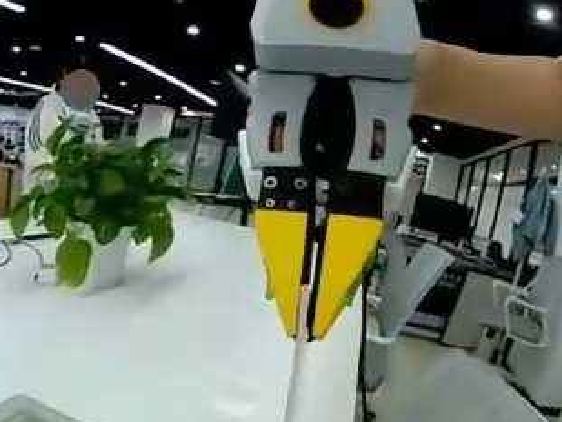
Is distance camera to point (364, 51) smaller than 13 in? Reply YES or NO. YES
Depth-wise, point (335, 75) or point (159, 64): which comes first? Closer: point (335, 75)
Length of the straight line joining point (159, 64) and point (364, 51)? Around 219.2 in.
Now find how far point (335, 75) is from point (291, 31). Estimated: 1.3 in.
Does point (153, 302) appear closer to the camera than point (253, 168) in this picture? Reply YES or NO. NO
What is the distance between point (153, 302) and point (253, 168), measured point to point? Roughly 22.3 in in a straight line.
Quick one: depth of point (250, 139)? The camera is 6.6 in from point (250, 139).
Camera distance of point (291, 31)? About 6.2 in.
